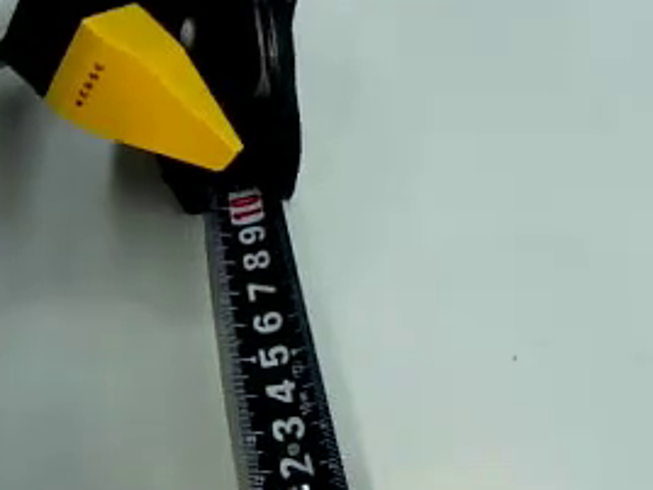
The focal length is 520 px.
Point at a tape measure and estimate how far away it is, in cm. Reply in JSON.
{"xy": [281, 415], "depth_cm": 11.6}
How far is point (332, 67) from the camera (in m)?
0.20
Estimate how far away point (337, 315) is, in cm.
15.1
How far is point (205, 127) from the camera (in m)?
0.12
